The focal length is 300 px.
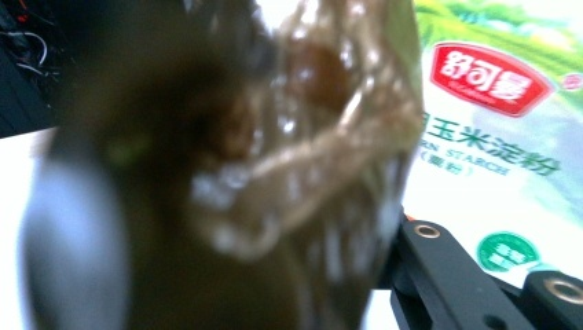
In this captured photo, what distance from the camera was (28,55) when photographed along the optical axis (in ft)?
3.753

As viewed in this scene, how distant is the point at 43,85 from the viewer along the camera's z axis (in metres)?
1.154

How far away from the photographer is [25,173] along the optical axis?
0.813ft

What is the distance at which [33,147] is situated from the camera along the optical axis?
10.93 inches

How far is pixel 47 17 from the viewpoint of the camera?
48.86 inches

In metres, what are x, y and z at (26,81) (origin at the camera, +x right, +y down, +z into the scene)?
(-0.820, -0.259, 0.918)

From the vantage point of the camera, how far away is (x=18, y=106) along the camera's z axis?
3.028ft

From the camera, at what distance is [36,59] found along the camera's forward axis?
1160 mm

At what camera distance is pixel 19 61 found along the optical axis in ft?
3.666

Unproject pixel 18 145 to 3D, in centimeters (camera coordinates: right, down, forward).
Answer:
(-26.2, -2.0, 28.5)

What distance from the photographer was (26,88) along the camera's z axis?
919mm

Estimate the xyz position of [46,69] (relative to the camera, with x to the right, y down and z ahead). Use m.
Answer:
(-0.981, -0.383, 1.183)
